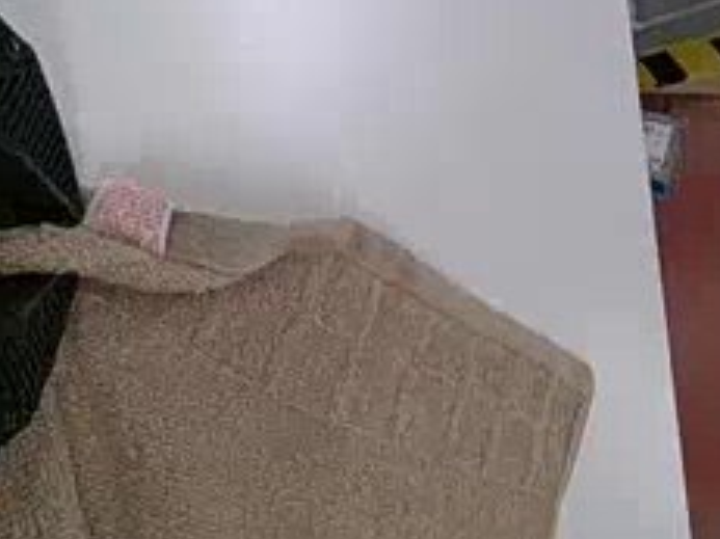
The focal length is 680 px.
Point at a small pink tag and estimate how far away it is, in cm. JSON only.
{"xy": [129, 213], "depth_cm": 19.6}
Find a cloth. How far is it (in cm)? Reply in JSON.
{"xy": [294, 447], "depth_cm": 22.5}
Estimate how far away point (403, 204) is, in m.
0.265
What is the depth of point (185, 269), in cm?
20.5
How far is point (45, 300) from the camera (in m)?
0.171
